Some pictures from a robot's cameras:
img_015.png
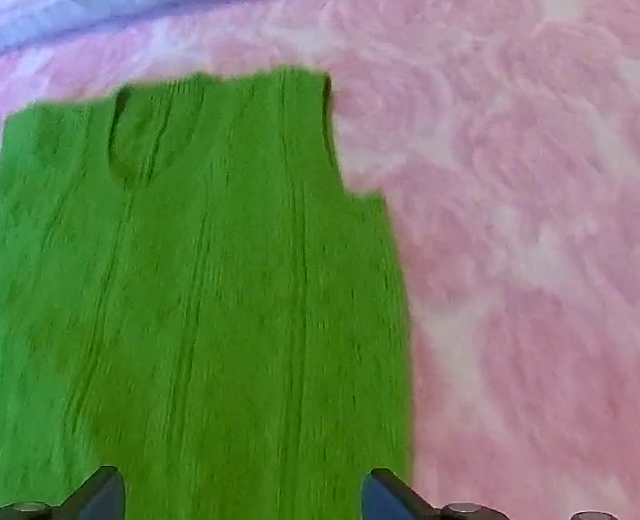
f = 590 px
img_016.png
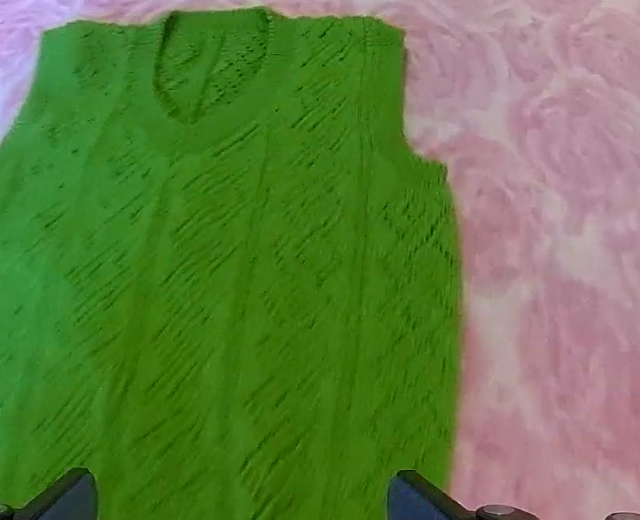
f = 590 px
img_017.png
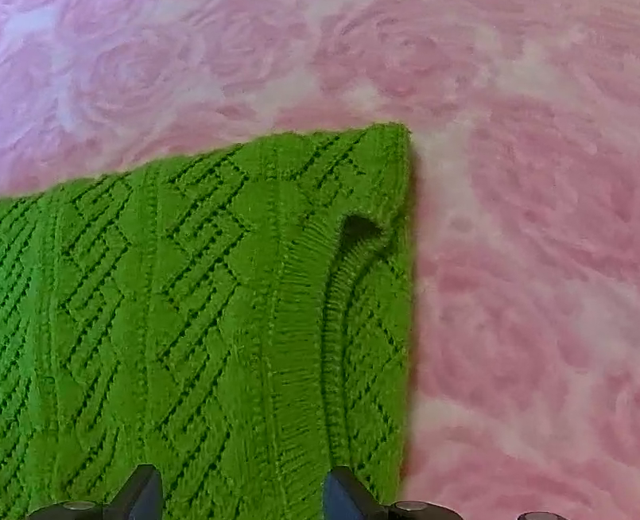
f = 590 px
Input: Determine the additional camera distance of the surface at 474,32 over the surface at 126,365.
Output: 82 mm
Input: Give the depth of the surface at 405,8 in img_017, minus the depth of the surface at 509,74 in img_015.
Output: -103 mm
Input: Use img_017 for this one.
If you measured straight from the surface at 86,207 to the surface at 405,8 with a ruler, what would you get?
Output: 275 mm
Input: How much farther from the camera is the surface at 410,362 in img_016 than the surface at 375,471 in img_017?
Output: 84 mm
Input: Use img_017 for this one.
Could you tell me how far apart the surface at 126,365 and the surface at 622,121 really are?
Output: 338 mm
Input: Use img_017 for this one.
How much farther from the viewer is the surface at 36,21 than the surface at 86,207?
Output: 192 mm
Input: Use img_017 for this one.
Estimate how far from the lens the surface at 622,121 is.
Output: 338 mm
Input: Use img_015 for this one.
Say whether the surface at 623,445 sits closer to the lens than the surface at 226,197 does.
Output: Yes
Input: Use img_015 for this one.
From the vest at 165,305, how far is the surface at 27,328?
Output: 112 mm
